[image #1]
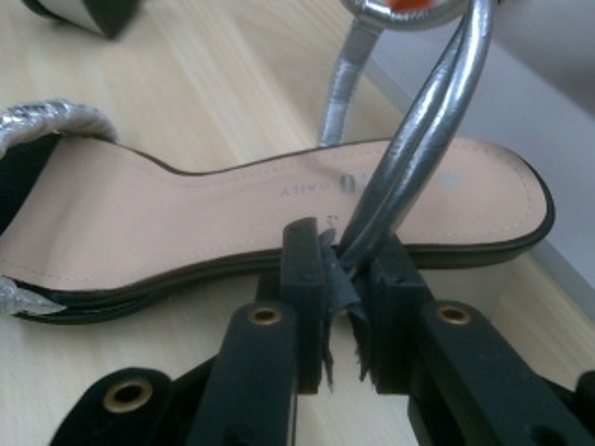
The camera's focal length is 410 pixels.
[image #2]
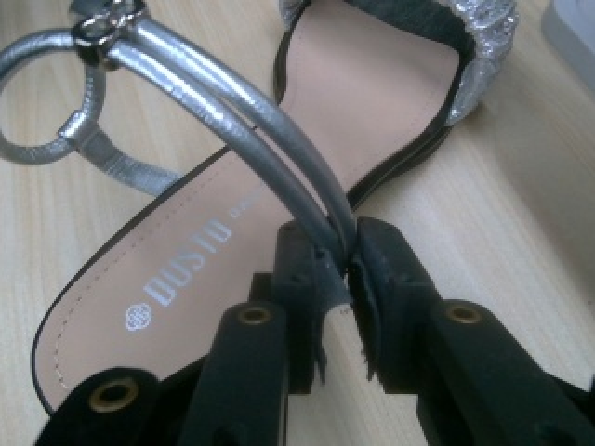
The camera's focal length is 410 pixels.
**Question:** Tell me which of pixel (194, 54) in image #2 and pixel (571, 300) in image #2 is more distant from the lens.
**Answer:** pixel (571, 300) in image #2

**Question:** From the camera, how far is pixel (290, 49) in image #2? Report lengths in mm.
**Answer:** about 178 millimeters

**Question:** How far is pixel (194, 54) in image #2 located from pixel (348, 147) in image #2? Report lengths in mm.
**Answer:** about 94 millimeters

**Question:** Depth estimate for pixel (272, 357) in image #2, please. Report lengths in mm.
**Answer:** about 61 millimeters

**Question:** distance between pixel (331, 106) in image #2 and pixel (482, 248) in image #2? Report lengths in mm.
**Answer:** about 81 millimeters

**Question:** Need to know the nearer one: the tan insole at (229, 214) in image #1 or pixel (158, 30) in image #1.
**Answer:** the tan insole at (229, 214) in image #1

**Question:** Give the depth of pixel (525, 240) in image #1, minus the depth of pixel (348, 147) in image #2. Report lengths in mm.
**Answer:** -39 millimeters

